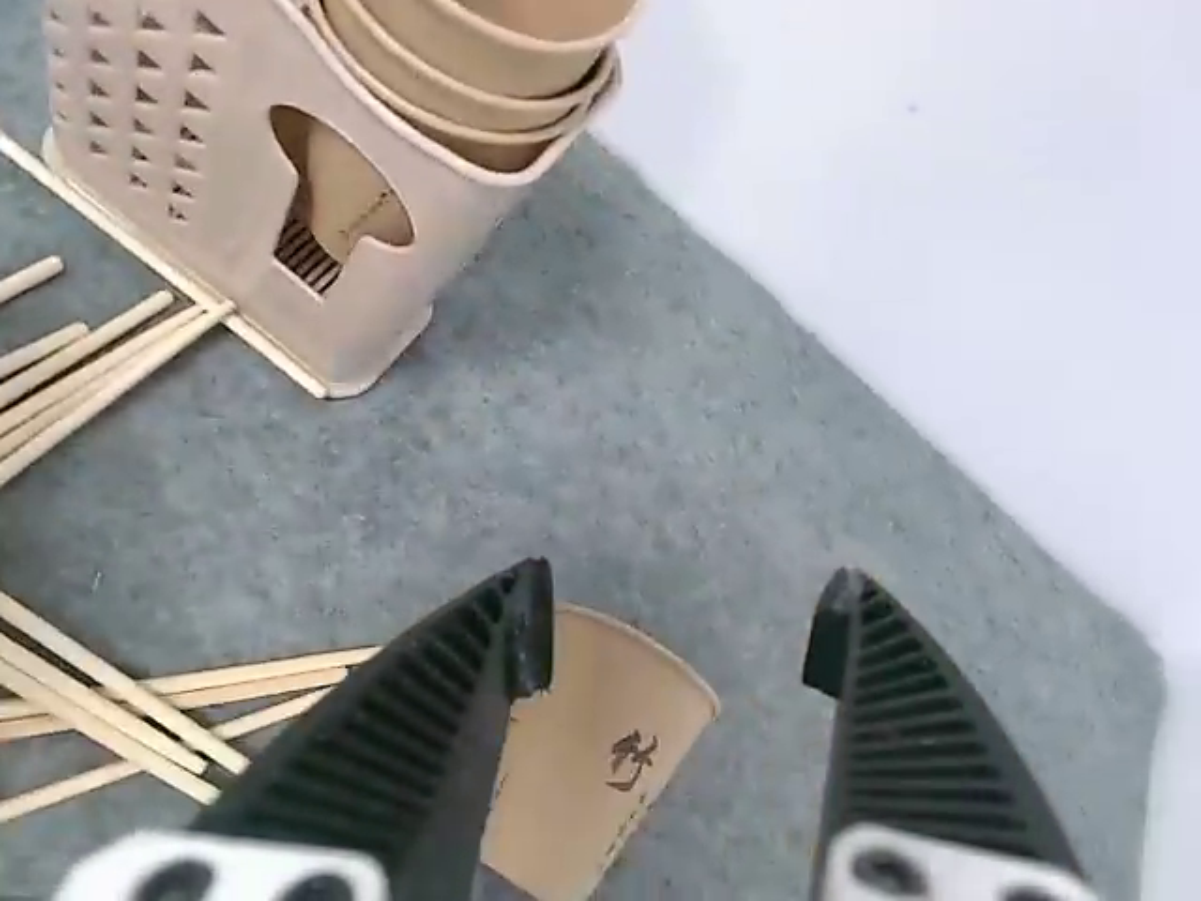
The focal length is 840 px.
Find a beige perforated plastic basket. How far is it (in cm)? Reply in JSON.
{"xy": [169, 89], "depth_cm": 23.7}
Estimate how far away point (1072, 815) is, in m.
0.484
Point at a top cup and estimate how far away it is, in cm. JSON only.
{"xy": [511, 47], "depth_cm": 18.2}
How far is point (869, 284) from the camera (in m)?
0.451
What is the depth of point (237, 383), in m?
0.316
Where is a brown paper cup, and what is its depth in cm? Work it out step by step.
Position in the image: (593, 749)
Edge pixels: (492, 868), (652, 641)
Size in the image = sqrt((652 - 492)**2 + (868 - 641)**2) = 278 px
Actual size ~ 8.7 cm
Depth = focal length * actual size / size in the image = 840 * 8.7 / 278 = 26.3 cm
